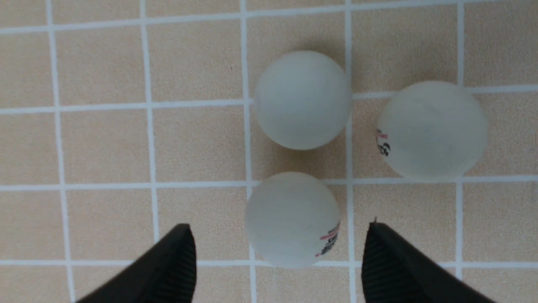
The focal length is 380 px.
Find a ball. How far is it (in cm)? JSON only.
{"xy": [303, 99], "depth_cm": 14.3}
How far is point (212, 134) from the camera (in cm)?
18.2
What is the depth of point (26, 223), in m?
0.20
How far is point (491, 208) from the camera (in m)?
0.17
